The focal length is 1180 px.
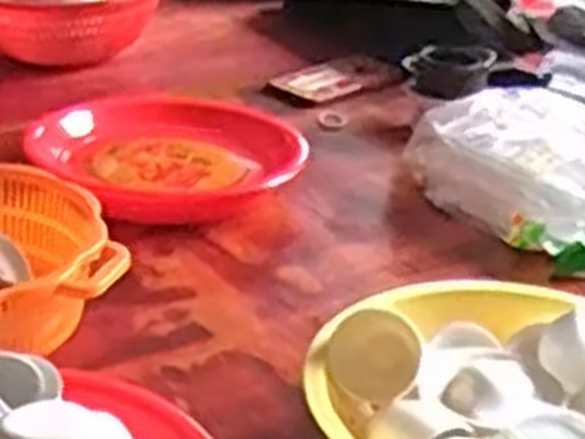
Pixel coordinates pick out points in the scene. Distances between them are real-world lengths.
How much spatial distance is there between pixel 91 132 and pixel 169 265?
0.27 meters

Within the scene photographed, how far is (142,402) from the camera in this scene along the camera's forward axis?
75.5 cm

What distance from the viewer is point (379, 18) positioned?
152.2 centimetres

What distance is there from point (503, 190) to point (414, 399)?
346 mm

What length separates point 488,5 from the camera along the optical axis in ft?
4.66

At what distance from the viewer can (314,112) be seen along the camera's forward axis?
4.202ft

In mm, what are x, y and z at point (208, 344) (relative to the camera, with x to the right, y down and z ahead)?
(-62, 91, 862)

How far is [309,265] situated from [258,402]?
0.19 m

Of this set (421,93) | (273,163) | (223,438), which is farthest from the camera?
(421,93)

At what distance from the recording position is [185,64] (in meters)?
1.44

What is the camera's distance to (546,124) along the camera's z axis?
1095 millimetres

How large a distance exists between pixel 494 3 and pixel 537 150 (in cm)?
41.0

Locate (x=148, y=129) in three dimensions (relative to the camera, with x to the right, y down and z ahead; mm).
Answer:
(-144, -91, 1175)

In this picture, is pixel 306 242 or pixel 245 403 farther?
pixel 306 242

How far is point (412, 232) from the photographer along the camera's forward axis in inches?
42.82

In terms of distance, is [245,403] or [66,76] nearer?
[245,403]

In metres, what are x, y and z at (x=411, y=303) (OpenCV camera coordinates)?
(0.078, 0.056, 0.803)

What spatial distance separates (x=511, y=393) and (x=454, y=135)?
0.42m

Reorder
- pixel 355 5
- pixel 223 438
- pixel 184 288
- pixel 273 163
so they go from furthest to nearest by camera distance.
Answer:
pixel 355 5
pixel 273 163
pixel 184 288
pixel 223 438

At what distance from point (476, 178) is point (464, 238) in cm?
5.4

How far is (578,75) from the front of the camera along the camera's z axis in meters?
1.39

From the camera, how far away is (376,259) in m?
1.02

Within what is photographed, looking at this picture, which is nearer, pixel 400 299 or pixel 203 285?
pixel 400 299
